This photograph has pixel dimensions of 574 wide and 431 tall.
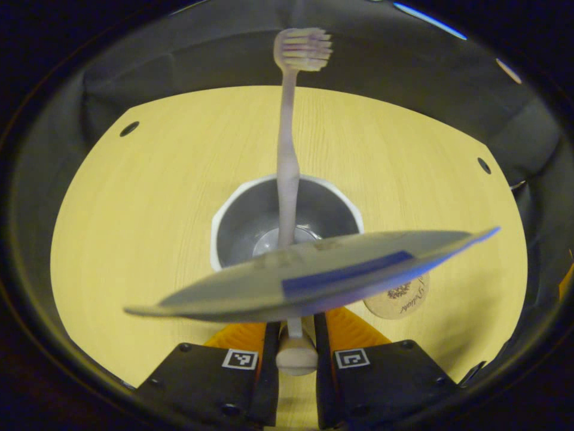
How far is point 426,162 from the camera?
277 millimetres

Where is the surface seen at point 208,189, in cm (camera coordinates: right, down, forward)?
(-10.0, -3.8, 22.9)

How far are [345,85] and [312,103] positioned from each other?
0.12 m

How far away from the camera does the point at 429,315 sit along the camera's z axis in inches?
6.53

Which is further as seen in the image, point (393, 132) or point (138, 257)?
point (393, 132)

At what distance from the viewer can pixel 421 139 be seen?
305 millimetres

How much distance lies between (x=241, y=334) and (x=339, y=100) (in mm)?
466

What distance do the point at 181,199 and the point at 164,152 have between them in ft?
0.41

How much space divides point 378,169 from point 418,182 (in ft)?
0.26

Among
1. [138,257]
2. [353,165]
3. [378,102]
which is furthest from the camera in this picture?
[378,102]

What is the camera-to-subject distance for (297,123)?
0.963ft

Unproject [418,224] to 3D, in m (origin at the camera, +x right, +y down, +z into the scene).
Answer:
(0.183, 0.012, 0.222)

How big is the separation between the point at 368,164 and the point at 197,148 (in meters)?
0.27

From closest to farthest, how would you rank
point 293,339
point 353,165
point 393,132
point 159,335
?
point 293,339
point 159,335
point 353,165
point 393,132

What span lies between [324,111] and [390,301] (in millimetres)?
370

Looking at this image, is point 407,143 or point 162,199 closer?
point 162,199

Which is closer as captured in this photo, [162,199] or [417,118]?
[162,199]

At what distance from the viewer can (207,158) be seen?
25.2cm

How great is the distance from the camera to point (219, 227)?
111 mm

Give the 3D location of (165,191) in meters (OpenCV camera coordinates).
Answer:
(-0.169, -0.039, 0.227)

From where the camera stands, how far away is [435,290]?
18.1cm

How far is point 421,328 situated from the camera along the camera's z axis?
0.520ft

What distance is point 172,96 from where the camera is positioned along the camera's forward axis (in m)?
0.36
